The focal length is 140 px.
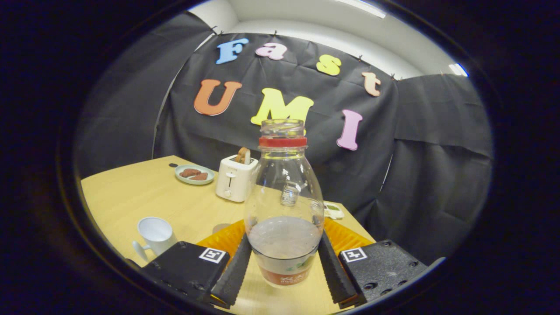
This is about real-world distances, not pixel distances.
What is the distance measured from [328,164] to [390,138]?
1.963ft

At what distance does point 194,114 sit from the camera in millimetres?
781

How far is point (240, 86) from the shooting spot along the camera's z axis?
792mm

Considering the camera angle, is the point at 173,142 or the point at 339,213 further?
the point at 173,142

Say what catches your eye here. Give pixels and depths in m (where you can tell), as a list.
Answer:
- orange coaster (345,238): 0.084 m
- cup (155,234)
- table (144,192)

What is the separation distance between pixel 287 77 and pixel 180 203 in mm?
1002

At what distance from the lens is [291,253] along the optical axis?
0.260 ft

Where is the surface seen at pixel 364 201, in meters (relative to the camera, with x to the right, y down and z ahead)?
(0.603, 0.335, 0.912)

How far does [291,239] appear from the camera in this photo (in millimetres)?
79

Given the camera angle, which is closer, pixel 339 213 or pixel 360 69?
pixel 339 213

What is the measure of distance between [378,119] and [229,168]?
106.9 cm

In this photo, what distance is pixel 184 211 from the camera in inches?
12.95

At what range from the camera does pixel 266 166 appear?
0.086 metres

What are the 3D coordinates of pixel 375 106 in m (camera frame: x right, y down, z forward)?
(0.692, -0.484, 0.847)

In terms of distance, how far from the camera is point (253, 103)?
2.647 feet

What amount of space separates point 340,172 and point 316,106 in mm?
509

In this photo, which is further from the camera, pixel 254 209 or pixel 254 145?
pixel 254 145

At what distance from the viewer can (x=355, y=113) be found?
850mm
